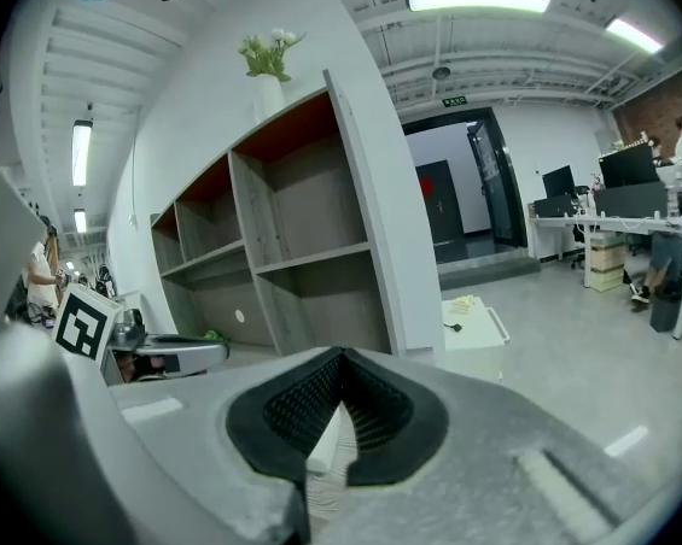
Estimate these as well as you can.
What distance separates pixel (x=228, y=195) from pixel (x=403, y=306)? (in m) Just the number.
0.606
Taking depth into account, what's the distance between pixel (x=385, y=351) and pixel (x=448, y=241)? (in m) Just the number.
3.779
Am I right that pixel (x=403, y=306) is closer to the camera than pixel (x=319, y=363), or not?
No
I'd like to know which is nearer the camera: pixel (x=385, y=351) or pixel (x=228, y=195).
pixel (x=385, y=351)
I'm wondering how far pixel (x=319, y=363) is from pixel (x=321, y=146). (in m) Just the number.
0.440
Please tell me the depth of pixel (x=321, y=146) as seen from the camera. (in m) Just the number.
0.368
